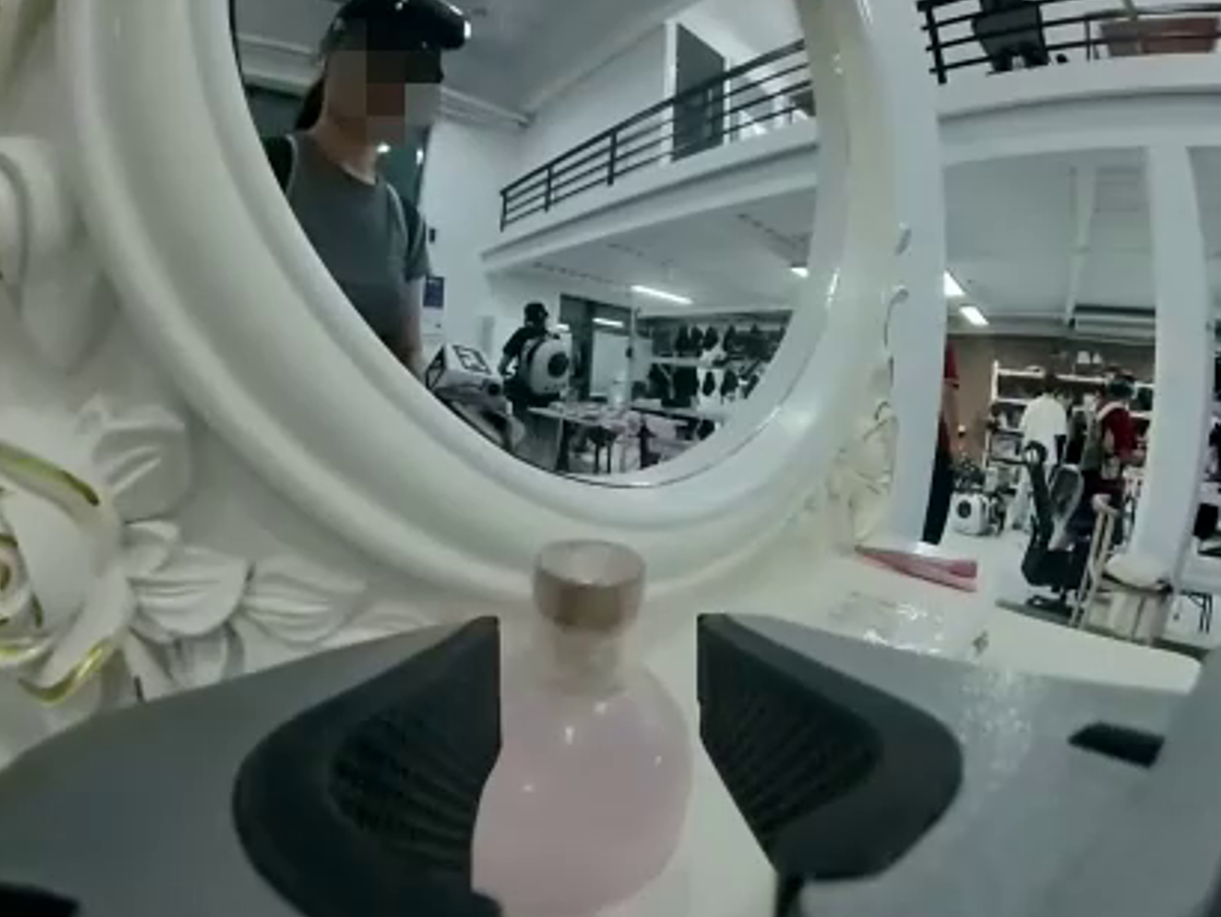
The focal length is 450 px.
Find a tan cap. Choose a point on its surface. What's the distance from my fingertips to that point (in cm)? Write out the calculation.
Where the fingertips would meet: at (625, 610), depth ≈ 11.0 cm
Tan cap: at (585, 582), depth ≈ 10.7 cm
Ahead = object depth - fingertip depth = 10.7 - 11.0 = -0.3 cm
Right of the fingertips ≈ -1.0 cm
Down from the fingertips ≈ -0.9 cm
Distance = √(ahead² + right² + down²) = √((-0.3)² + (-1.0)² + (-0.9)²) = 1.4 cm
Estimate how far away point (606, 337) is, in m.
4.620
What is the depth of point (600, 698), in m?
0.109
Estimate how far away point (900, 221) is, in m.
0.356
